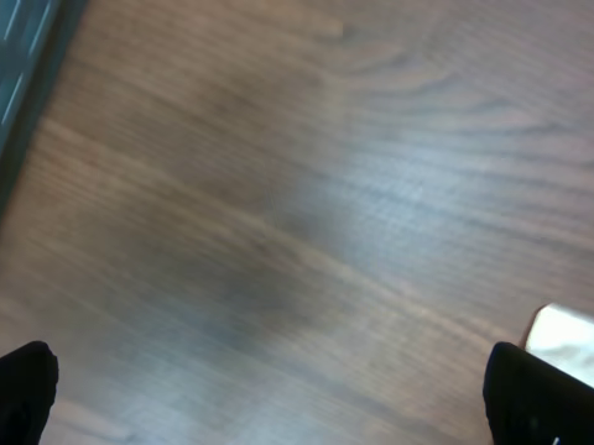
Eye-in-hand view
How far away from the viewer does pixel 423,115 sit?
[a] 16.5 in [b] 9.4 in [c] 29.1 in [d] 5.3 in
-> [b]
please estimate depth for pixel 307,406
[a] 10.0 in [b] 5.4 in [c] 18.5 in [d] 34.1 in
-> [a]
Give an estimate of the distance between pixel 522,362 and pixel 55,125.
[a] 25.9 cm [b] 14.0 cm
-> [a]
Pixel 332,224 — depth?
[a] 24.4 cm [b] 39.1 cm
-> [a]
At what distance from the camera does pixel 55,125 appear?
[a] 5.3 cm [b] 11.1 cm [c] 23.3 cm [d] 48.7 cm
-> [c]
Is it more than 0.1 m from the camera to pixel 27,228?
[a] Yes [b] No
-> [a]
